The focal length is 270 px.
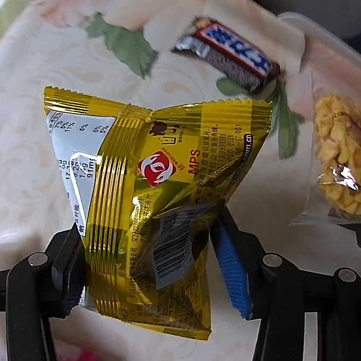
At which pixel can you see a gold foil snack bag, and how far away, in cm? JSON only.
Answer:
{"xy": [152, 198], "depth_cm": 7.8}

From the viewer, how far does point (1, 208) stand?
0.161 metres

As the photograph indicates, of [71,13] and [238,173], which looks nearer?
[238,173]

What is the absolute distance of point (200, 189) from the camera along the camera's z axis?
0.081 metres

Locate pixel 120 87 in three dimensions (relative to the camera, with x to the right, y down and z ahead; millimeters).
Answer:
(-41, -64, 173)

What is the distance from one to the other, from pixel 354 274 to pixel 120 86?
173 millimetres

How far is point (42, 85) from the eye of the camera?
0.167m

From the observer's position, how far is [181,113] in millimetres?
84

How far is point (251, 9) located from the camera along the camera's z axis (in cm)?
16.1

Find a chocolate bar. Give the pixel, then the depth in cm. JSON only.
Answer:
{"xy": [227, 54], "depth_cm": 16.4}

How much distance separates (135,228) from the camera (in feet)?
0.259

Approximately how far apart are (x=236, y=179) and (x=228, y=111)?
0.074 ft

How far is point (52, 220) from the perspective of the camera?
0.165m

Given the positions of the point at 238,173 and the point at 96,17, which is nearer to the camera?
the point at 238,173

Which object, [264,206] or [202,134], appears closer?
[202,134]

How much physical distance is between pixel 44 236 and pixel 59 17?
0.172 m

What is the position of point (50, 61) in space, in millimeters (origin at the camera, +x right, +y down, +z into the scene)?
(-98, -88, 169)

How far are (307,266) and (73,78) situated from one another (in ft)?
0.729

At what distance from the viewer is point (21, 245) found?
0.162 metres
